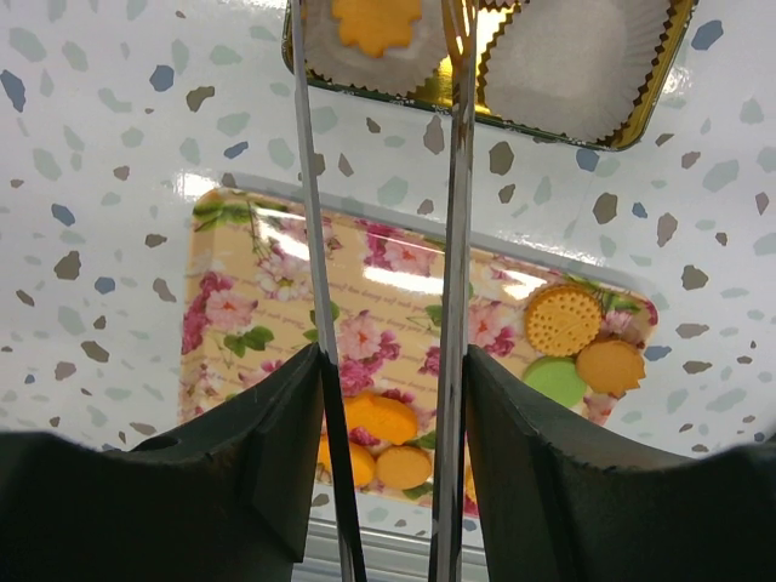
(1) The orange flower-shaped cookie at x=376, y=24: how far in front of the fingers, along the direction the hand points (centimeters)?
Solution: Something like 16.8 cm.
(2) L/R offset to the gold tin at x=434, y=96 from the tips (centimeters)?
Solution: 1.9 cm right, roughly.
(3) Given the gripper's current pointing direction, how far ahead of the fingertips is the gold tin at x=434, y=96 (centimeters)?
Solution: About 14.1 cm, forward only.
